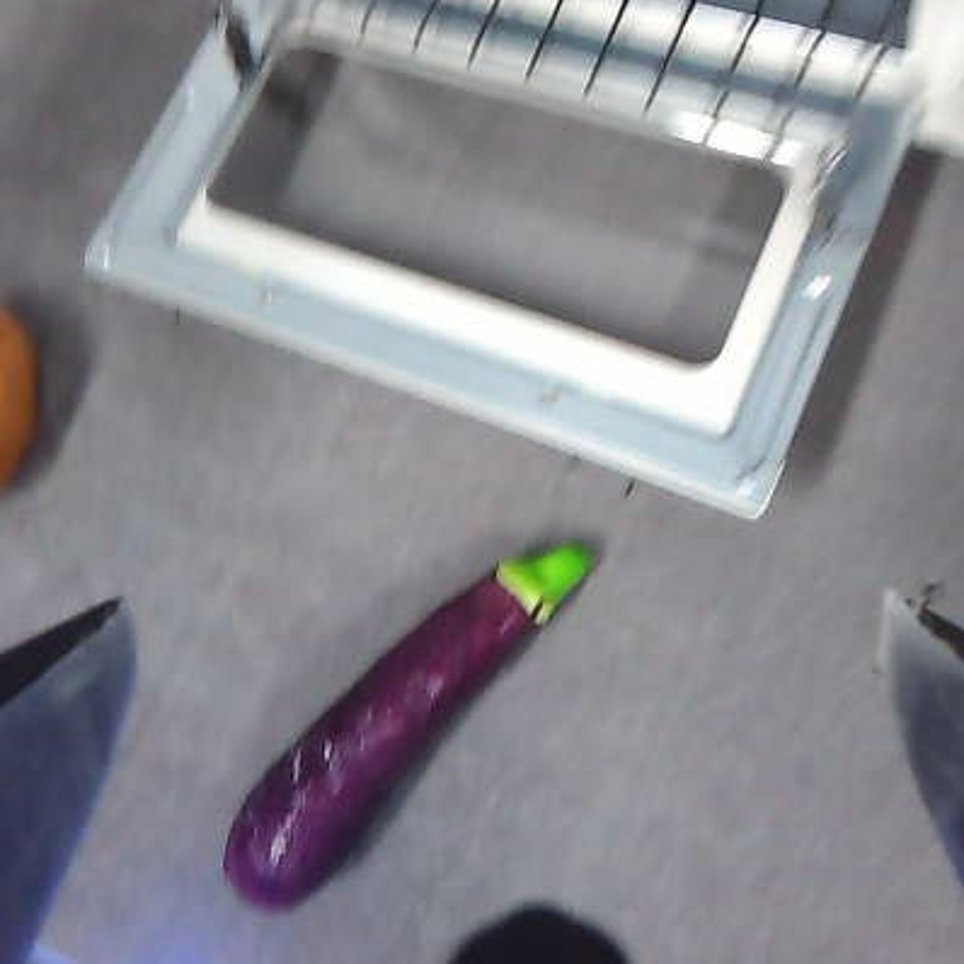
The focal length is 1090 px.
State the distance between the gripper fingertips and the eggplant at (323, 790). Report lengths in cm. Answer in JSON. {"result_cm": 28.6}
